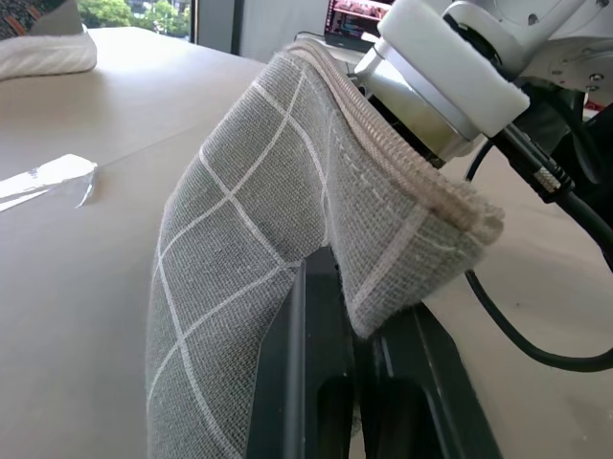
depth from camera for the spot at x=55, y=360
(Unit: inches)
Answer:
5.6 inches
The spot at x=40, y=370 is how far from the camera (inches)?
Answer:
5.4 inches
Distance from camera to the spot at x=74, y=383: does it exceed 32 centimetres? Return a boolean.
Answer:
False
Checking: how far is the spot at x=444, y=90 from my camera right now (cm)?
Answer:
10.7 centimetres
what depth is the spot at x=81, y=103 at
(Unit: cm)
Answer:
36.6 centimetres
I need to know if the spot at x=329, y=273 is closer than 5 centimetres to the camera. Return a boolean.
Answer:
False
